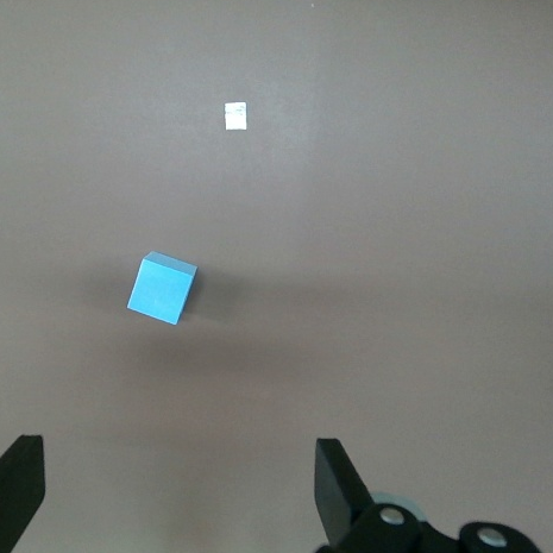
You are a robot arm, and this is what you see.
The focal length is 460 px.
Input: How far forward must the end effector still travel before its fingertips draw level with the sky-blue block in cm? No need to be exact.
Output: ~35 cm.
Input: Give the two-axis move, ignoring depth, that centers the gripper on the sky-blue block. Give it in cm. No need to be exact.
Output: Left: 4 cm, then up: 2 cm.
